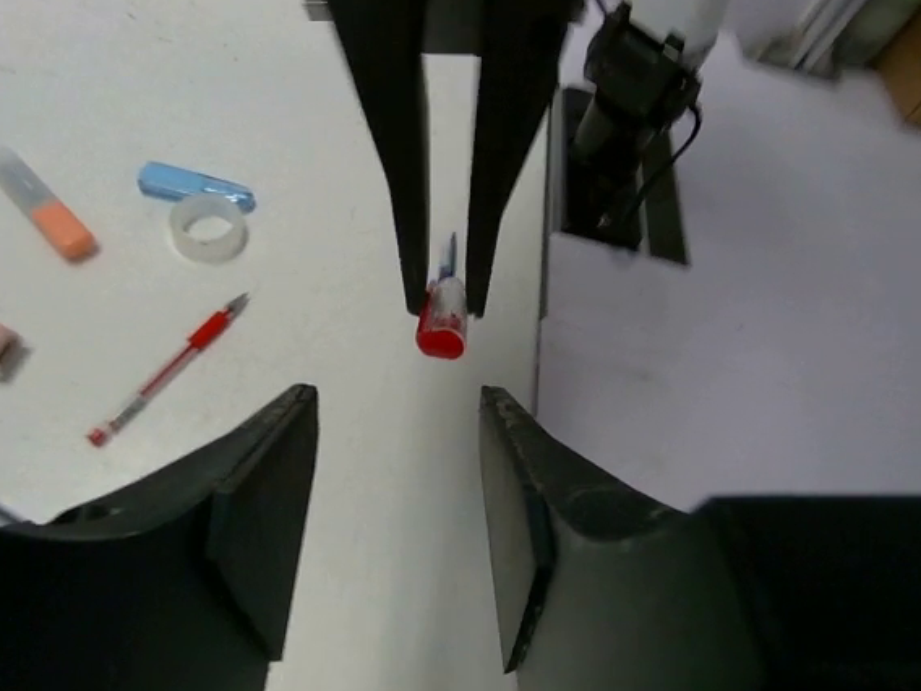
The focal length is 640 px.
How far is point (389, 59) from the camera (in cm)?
13.4
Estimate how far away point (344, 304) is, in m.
0.459
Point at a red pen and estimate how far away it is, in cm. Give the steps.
Pixel: (216, 323)
Edge pixels: (92, 443), (248, 293)
Apparent size = √((248 − 92)² + (443 − 293)²) = 216 px
Physical size ≈ 13.6 cm
Distance = focal length × physical size / apparent size = 640 × 13.6 / 216 = 40.3 cm
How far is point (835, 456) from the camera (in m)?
0.463
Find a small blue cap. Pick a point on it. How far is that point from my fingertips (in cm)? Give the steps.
Where the fingertips would meet: pixel (396, 400), depth ≈ 14.9 cm
Small blue cap: pixel (162, 180), depth ≈ 47.5 cm
Forward = object depth − fingertip depth = 47.5 − 14.9 = 32.6 cm
Right of the fingertips ≈ -18.7 cm
Down from the fingertips ≈ -12.8 cm
Distance = √(forward² + right² + down²) = √(32.6² + (-18.7)² + (-12.8)²) = 39.7 cm
